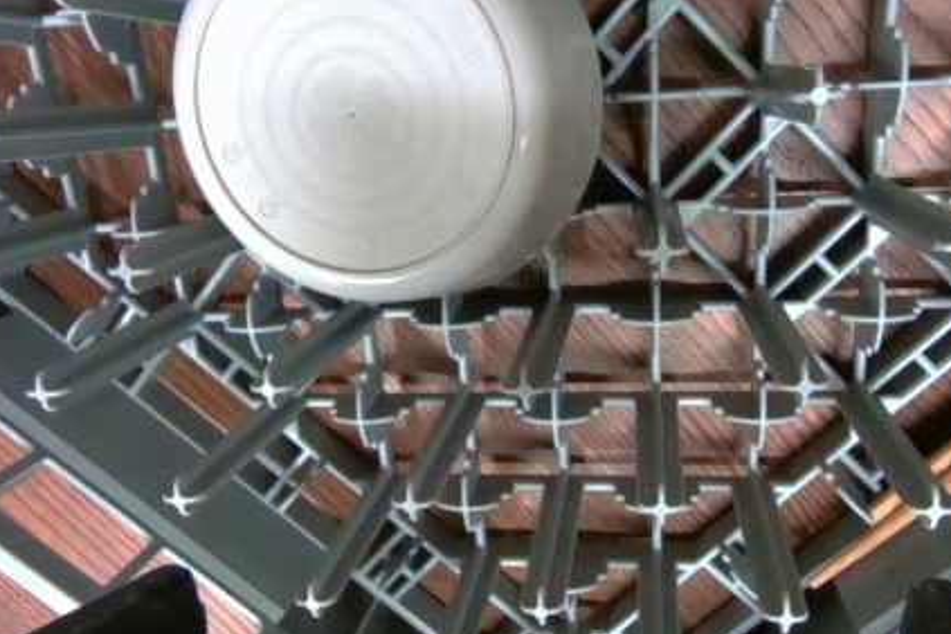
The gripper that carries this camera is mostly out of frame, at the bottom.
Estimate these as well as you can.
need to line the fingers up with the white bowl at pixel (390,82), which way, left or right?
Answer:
left
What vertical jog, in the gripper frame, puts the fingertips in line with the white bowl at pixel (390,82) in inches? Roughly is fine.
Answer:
up: 2
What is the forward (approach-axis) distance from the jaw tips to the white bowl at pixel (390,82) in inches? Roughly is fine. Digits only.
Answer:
4
